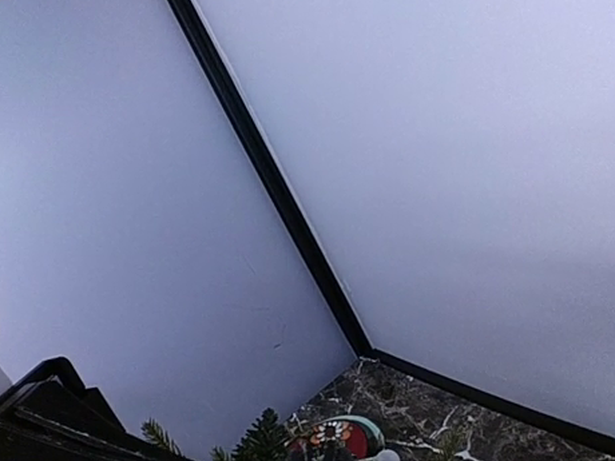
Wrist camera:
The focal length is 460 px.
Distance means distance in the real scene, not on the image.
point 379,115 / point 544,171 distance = 0.222 m
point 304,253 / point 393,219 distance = 0.281 m
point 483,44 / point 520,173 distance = 0.131 m
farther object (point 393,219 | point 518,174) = Point 393,219
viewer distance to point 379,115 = 0.545 m
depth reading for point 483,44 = 0.372 m
